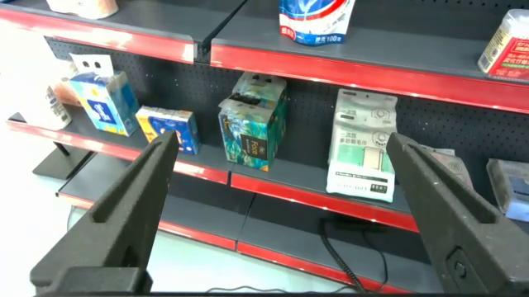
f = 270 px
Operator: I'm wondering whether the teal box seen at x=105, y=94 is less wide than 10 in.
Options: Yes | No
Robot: Yes
